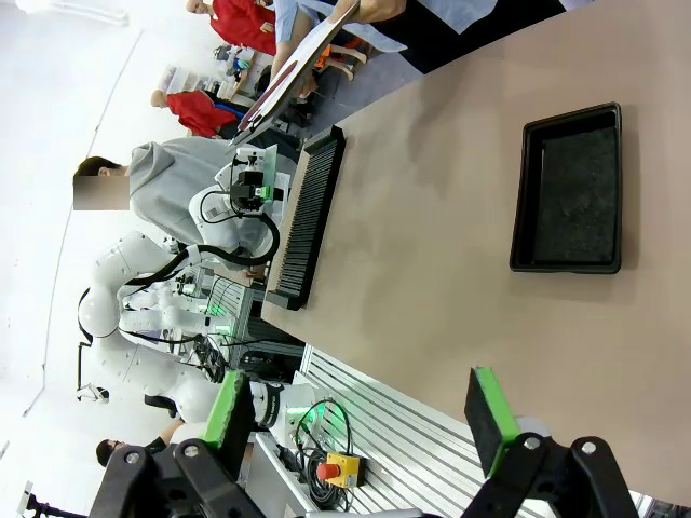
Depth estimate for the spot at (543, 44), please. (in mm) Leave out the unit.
452
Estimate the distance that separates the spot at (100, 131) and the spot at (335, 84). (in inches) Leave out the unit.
128.3
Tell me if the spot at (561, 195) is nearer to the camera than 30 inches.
yes
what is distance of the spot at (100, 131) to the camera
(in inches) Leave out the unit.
168.8
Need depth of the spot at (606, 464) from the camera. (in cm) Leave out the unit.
7.9
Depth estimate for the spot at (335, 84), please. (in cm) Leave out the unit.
367.4
